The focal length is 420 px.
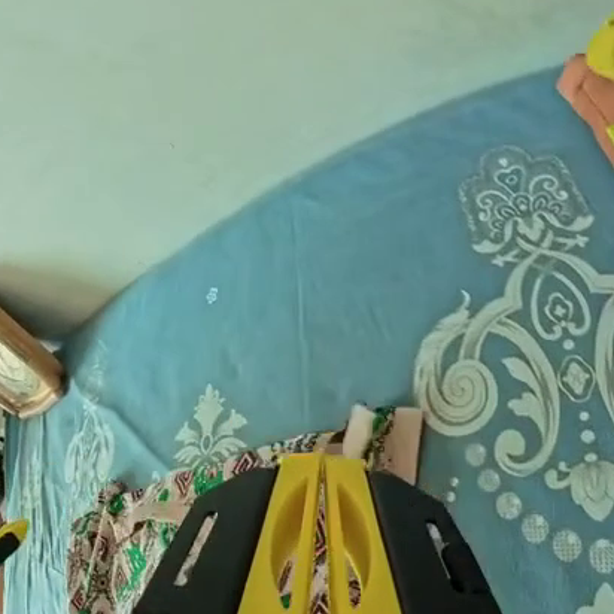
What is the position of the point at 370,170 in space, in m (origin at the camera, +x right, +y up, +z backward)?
(0.058, 0.133, -0.408)

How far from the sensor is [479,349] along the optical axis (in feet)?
0.853

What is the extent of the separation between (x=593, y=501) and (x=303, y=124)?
16.87 inches

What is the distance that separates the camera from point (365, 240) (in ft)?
1.210

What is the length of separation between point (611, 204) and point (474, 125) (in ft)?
0.487

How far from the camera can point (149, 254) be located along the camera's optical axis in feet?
2.057

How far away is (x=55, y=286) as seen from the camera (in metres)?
0.698

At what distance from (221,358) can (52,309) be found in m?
0.521

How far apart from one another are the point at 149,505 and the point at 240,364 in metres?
0.194

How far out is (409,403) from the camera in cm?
27.4

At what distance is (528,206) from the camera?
28.6 centimetres

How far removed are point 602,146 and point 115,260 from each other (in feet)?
2.070

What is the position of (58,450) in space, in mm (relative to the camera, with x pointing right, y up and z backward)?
(-475, -234, -682)

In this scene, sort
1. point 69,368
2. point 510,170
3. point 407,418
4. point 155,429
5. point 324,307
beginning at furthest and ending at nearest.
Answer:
point 69,368 > point 155,429 > point 324,307 > point 510,170 > point 407,418

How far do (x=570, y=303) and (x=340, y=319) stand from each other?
17.5 cm

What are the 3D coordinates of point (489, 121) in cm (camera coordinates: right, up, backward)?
(15.2, 17.3, -34.8)

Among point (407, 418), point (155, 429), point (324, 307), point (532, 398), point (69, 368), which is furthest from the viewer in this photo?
point (69, 368)

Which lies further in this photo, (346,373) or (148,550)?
(148,550)

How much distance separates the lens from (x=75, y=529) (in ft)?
1.685

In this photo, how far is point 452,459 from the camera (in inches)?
9.25

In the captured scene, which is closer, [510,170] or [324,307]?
[510,170]

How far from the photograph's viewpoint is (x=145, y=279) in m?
0.642
